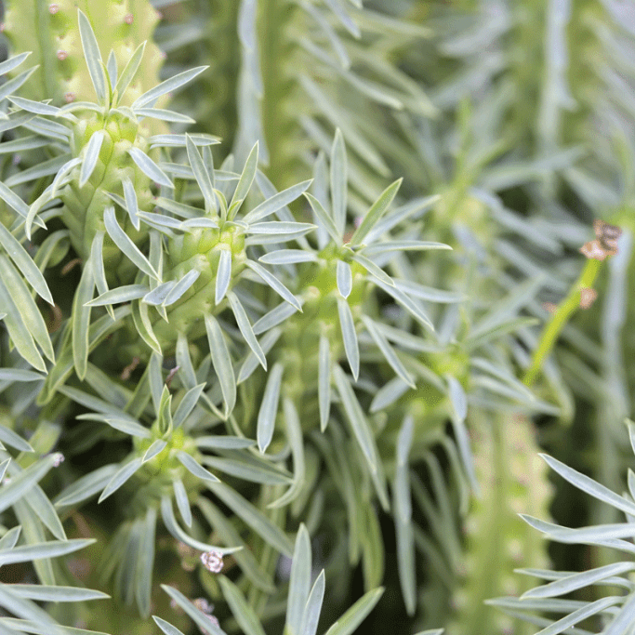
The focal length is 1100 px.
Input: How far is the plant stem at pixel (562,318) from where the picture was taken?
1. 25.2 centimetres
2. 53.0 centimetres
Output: 2. 53.0 centimetres
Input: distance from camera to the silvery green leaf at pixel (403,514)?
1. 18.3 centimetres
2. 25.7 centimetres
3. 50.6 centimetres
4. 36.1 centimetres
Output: 3. 50.6 centimetres
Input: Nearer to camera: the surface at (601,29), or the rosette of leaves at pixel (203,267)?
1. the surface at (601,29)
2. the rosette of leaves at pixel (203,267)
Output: 2. the rosette of leaves at pixel (203,267)
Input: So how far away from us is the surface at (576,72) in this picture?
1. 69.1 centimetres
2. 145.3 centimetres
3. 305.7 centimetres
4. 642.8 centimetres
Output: 1. 69.1 centimetres
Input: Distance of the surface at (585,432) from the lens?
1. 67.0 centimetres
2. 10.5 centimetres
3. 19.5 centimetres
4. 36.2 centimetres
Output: 1. 67.0 centimetres
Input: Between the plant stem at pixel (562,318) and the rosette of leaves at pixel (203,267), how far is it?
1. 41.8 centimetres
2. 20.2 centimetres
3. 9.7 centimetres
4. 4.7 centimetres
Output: 2. 20.2 centimetres
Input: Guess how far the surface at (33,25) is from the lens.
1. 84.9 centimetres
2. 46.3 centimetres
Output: 2. 46.3 centimetres
